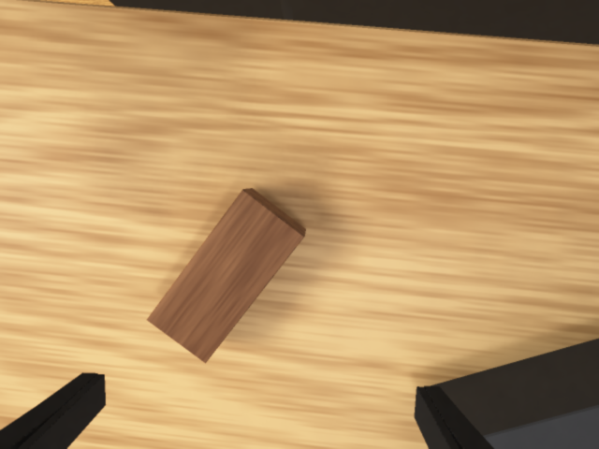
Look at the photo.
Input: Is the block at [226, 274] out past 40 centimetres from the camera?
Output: no
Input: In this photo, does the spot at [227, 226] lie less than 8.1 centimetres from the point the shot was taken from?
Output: no
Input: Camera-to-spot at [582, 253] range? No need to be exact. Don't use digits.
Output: twenty-two centimetres
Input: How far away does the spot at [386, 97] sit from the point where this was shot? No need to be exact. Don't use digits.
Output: twenty-two centimetres
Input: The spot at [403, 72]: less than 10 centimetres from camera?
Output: no
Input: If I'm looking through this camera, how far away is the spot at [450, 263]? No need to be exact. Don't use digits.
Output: twenty-three centimetres
